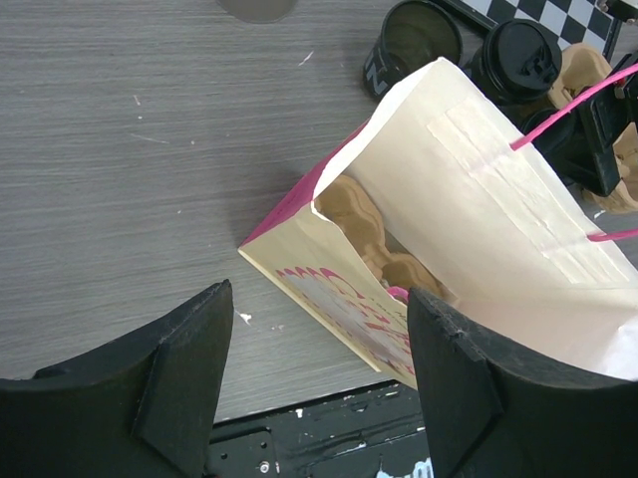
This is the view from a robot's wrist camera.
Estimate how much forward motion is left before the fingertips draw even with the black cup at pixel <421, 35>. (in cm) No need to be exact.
Estimated 39cm.
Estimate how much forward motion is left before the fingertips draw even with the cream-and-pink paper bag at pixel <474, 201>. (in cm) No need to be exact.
Estimated 13cm.
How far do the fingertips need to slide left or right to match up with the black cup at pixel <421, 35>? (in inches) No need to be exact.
4in right to line up with the black cup at pixel <421, 35>.
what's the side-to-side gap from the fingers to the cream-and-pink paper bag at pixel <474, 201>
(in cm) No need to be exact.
That's 11cm right.
